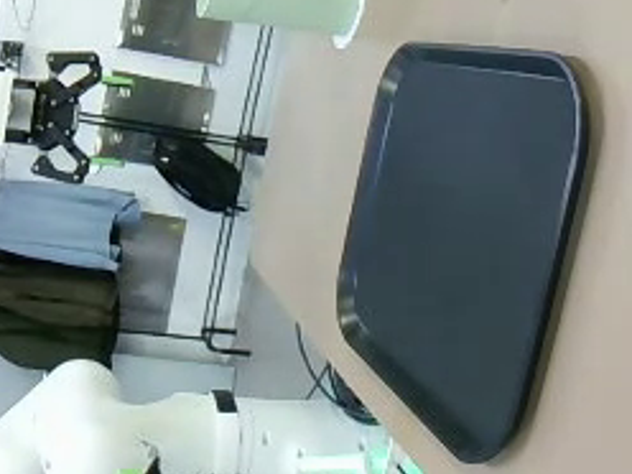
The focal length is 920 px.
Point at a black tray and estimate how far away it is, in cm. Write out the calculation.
Pixel: (480, 138)
Opposite edges: (420, 417), (498, 48)
Apparent size = sqrt((498 - 420)^2 + (417 - 48)^2) = 377 px
Real size: about 26.6 cm
Depth = focal length * real size / apparent size = 920 * 26.6 / 377 = 64.9 cm
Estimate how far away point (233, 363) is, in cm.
460.6
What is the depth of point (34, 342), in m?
4.040
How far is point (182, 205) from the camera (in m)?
4.400
